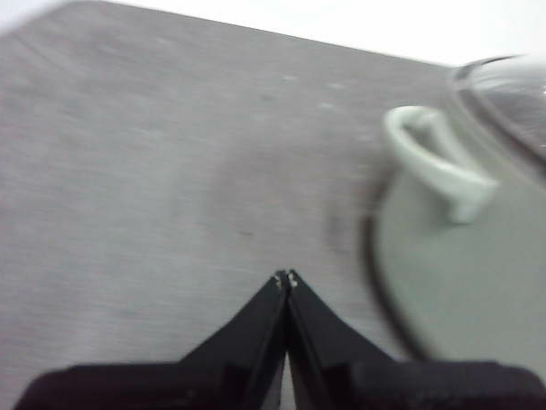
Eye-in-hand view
In camera coordinates, the spot at pixel [15, 349] has a depth of 8.3 in.
Relative to the camera, the spot at pixel [467, 123] sits at a depth of 7.5 in.
Looking through the camera, the spot at pixel [319, 7] is about 27.5 in away.
The depth at the spot at pixel [118, 284] is 9.8 in.
The spot at pixel [249, 103] sits deeper in the scene than the spot at pixel [513, 284], by 11.4 in.
Seen from the camera, the spot at pixel [465, 38] lies at a depth of 28.5 in.
